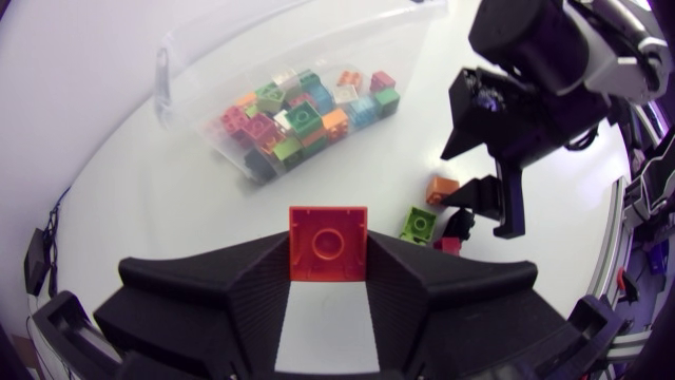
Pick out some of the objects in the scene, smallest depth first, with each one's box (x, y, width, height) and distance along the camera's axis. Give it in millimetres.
- clear plastic bin: [155, 0, 292, 183], 167 mm
- green toy block: [298, 70, 23, 21], 183 mm
- green toy block: [257, 88, 28, 26], 184 mm
- orange toy block: [338, 71, 24, 21], 210 mm
- blue toy block: [306, 83, 28, 32], 220 mm
- green toy block: [286, 101, 37, 38], 231 mm
- orange toy block: [426, 176, 34, 29], 236 mm
- green toy block: [402, 207, 35, 36], 243 mm
- green toy block: [273, 137, 30, 33], 268 mm
- orange toy block: [322, 109, 26, 32], 271 mm
- blue toy block: [346, 96, 32, 33], 285 mm
- green toy block: [374, 88, 26, 30], 292 mm
- green toy block: [304, 136, 24, 21], 294 mm

